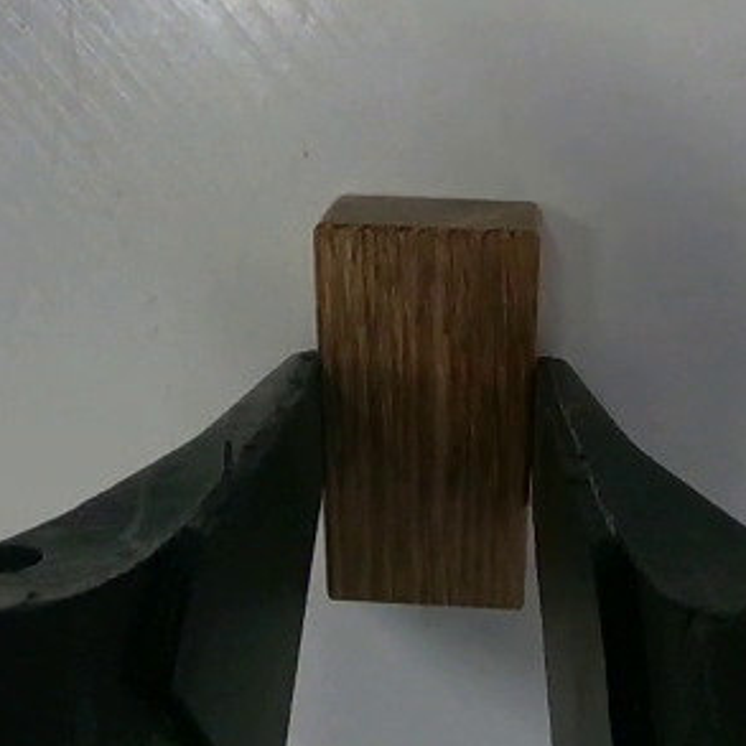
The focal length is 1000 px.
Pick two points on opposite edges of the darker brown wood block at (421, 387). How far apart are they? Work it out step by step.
Actual size: about 5.9 cm
Opposite edges: (413, 603), (429, 198)
Size in pixels = sqrt((429 - 413)^2 + (603 - 198)^2) = 405 px
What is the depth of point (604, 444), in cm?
10.6
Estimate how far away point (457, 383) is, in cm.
13.4
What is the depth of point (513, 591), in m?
0.14
